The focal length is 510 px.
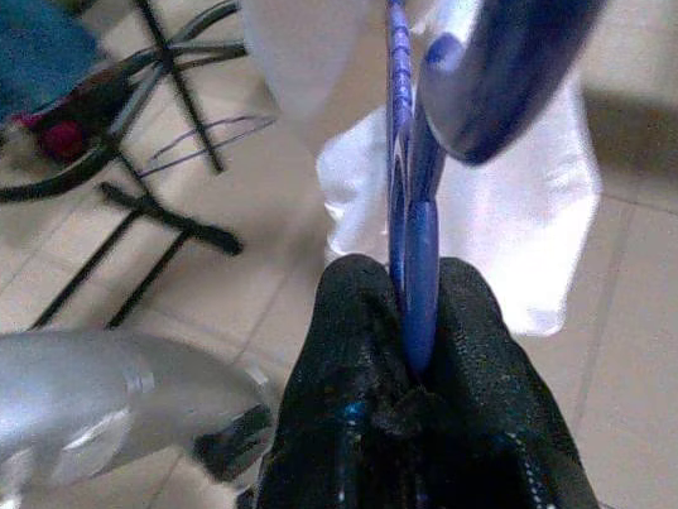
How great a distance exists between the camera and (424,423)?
0.061 meters

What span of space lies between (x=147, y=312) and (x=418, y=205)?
0.941 m

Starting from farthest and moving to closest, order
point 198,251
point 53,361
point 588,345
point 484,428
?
point 198,251, point 588,345, point 53,361, point 484,428

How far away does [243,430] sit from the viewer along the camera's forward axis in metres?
0.458

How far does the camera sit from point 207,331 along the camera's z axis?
2.933ft

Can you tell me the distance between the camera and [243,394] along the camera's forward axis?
471mm

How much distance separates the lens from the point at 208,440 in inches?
17.57

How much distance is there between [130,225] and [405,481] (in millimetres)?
1104

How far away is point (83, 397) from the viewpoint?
0.316 metres

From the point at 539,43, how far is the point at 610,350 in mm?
855

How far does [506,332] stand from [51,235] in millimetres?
1220

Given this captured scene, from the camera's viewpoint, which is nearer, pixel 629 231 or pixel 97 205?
pixel 629 231

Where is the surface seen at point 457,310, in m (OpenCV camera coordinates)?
(0.016, 0.008, 0.071)

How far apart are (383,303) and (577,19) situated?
0.137 feet

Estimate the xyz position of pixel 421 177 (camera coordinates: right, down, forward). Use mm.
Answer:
(11, -10, 69)

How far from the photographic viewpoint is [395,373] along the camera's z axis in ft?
0.211

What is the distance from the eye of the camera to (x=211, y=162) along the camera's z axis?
3.532 ft

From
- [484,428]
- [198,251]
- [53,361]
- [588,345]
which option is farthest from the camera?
[198,251]

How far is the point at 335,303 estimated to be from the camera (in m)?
0.072

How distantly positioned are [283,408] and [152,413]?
33.1 centimetres

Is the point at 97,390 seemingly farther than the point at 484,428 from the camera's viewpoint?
Yes

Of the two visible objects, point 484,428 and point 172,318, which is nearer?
point 484,428

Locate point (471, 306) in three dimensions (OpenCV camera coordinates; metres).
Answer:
(0.019, 0.007, 0.072)
